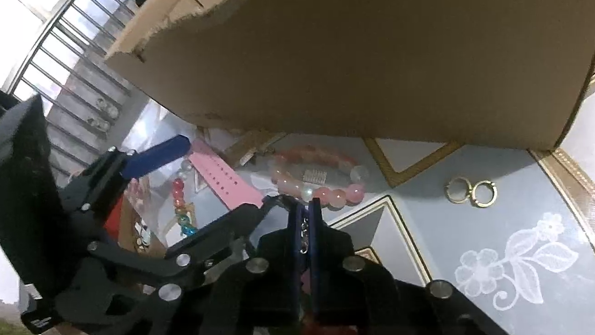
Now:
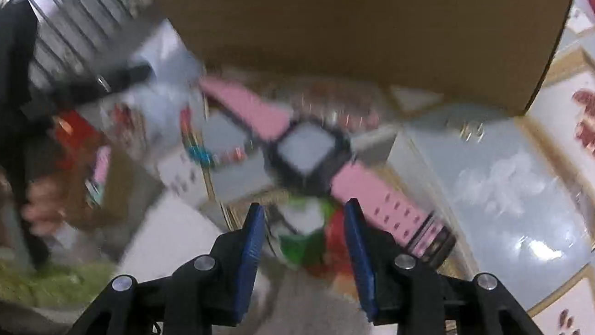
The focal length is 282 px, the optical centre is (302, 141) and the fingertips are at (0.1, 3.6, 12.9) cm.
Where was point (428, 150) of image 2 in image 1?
[423, 225]
